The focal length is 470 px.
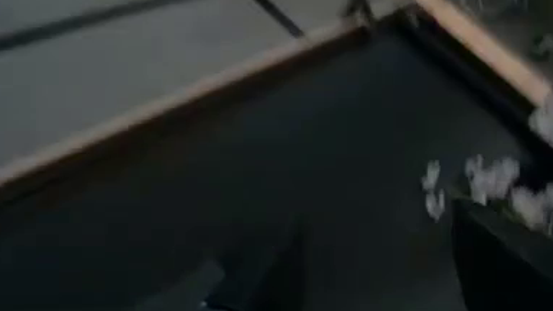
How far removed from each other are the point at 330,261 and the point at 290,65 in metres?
0.281

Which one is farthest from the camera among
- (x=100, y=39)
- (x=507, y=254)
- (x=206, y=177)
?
(x=100, y=39)

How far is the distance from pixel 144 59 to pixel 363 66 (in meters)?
1.257

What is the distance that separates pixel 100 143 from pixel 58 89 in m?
1.254

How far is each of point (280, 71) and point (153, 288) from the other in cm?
32.4

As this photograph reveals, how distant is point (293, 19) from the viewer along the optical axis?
2.137 metres

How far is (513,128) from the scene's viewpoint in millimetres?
693

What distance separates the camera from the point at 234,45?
1939mm

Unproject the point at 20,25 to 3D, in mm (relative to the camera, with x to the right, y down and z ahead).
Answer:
(-881, -456, 1728)

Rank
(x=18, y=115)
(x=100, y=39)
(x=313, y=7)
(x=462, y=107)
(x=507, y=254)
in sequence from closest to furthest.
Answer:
(x=507, y=254), (x=462, y=107), (x=18, y=115), (x=100, y=39), (x=313, y=7)

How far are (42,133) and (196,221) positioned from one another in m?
1.196

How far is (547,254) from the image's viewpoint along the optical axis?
72 mm

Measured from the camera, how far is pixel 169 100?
1.793ft

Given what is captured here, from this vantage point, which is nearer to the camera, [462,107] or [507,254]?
[507,254]

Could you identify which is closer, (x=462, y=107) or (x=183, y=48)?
(x=462, y=107)

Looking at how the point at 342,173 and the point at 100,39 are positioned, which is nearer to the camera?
the point at 342,173

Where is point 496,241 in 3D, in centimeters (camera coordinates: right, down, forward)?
(3.8, 1.5, 7.8)

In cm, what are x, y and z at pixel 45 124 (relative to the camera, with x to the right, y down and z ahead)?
(-69.8, -9.6, 151.8)

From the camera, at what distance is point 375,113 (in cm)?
63.5

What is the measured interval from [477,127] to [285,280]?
2.183ft

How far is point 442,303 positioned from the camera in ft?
1.599

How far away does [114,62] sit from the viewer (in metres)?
1.731

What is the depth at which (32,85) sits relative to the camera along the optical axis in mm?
1590
